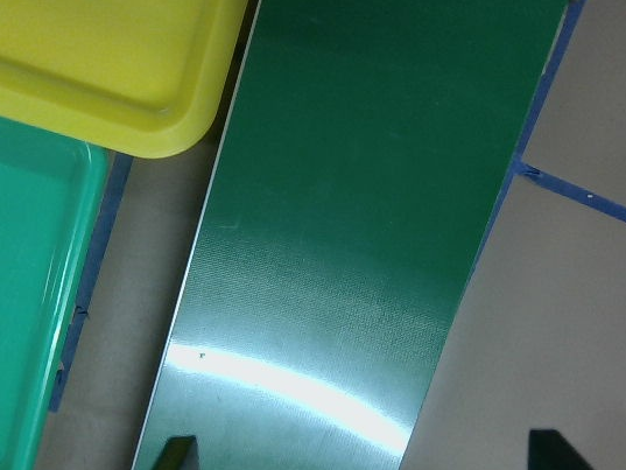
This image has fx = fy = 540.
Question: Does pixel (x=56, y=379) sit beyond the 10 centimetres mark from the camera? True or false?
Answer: true

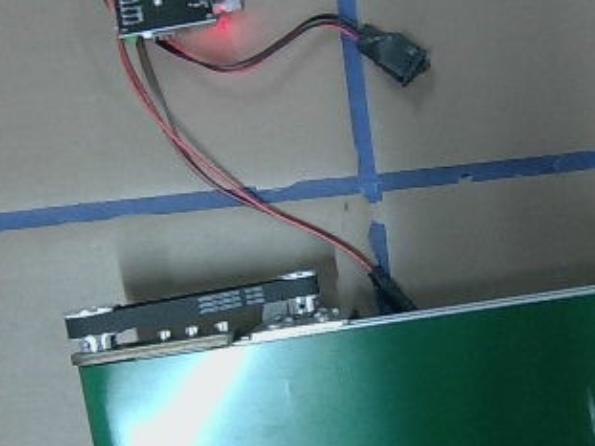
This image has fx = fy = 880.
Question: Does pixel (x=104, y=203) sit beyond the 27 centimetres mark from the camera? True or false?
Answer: true

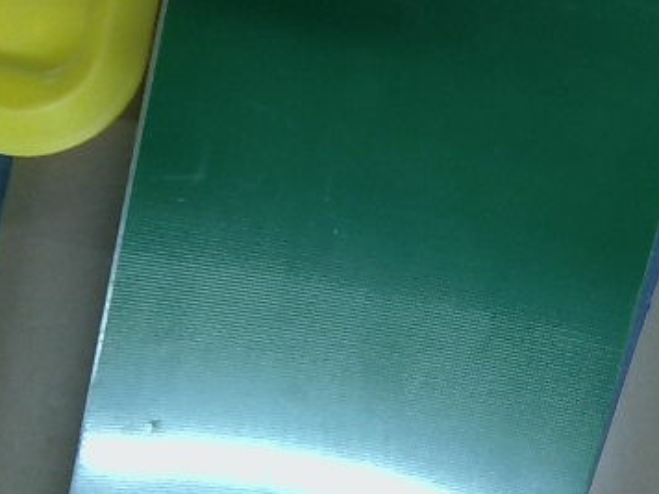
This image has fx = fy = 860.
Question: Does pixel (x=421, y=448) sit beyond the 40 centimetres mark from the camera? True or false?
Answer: false

